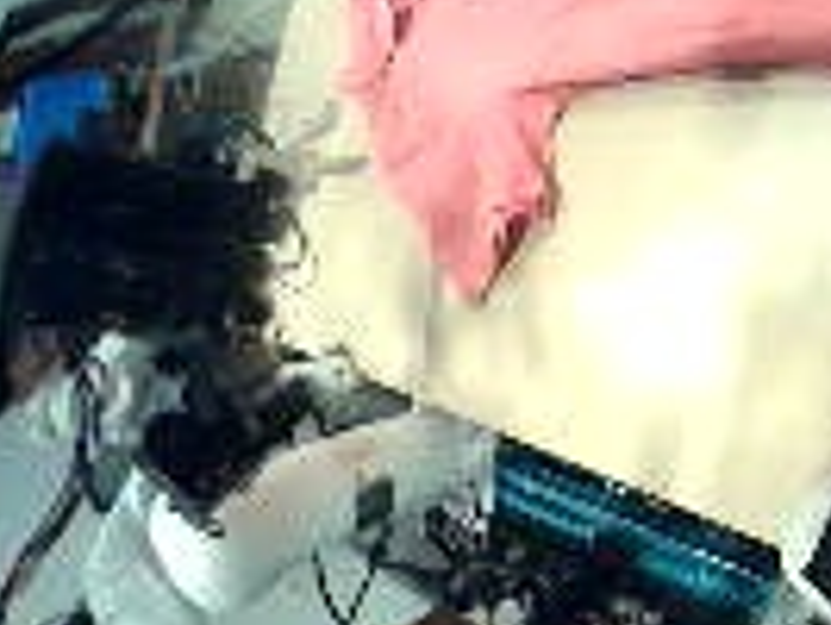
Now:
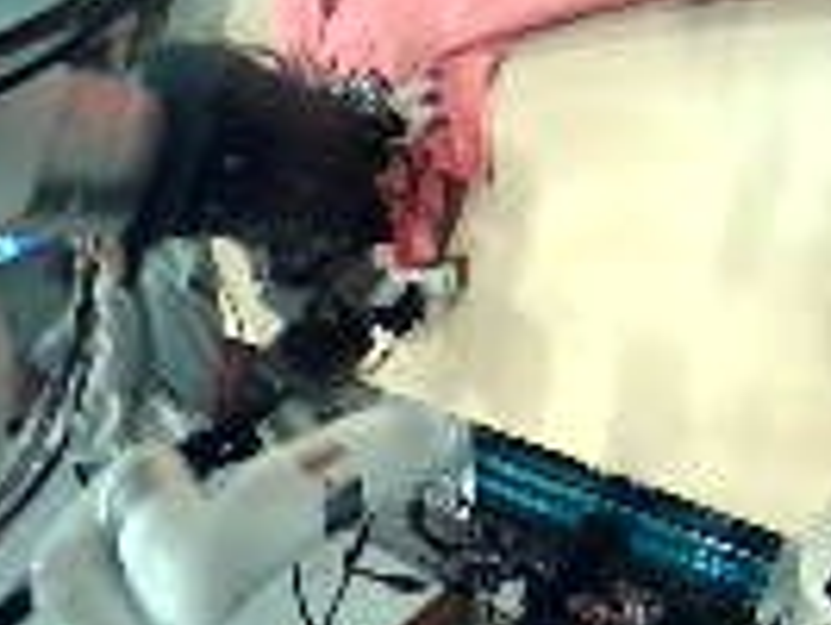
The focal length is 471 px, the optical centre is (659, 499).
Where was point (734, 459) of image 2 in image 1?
[745, 485]
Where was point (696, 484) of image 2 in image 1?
[703, 498]
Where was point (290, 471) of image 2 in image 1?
[325, 463]
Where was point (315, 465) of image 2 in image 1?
[349, 458]
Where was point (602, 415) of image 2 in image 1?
[629, 442]
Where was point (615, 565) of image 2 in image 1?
[622, 582]
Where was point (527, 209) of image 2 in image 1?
[575, 249]
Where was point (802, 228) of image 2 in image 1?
[821, 283]
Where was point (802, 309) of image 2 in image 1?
[816, 354]
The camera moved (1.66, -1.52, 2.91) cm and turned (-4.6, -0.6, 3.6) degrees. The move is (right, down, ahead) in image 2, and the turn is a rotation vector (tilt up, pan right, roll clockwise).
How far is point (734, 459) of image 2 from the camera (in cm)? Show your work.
Same point in image 1: (745, 485)
Lens distortion: small
Without the rotation = (745, 485) rotated by (4.6, 0.6, -3.6) degrees = (748, 441)
Shift in y = 441 − 459 = -18 px
Pixels from centre = 441 − 499 = -58 px
Depth = (focal length × move down − pixels from centre × move ahead) / shift = (471 × (-1.52) − (-58) × 2.91) / (-18) = (-715.92 − (-168.78)) / (-18) = -547.14 / (-18) = 30.4 cm
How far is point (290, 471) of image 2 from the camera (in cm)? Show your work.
Same point in image 1: (325, 463)
Lens distortion: too large to triangulate
Depth by eye ≈ 32.7 cm
